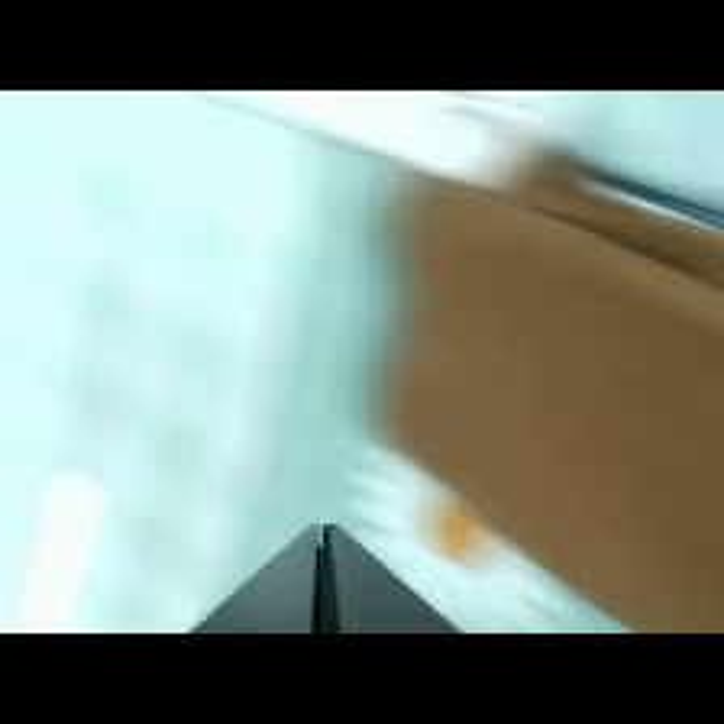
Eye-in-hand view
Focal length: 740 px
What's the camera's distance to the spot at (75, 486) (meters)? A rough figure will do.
0.61
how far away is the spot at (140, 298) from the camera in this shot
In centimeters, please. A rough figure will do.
55
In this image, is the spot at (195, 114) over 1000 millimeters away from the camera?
no
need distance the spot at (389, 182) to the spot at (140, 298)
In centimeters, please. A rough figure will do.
21
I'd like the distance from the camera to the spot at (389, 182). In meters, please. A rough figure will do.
0.45
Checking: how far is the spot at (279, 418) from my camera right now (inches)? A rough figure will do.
20
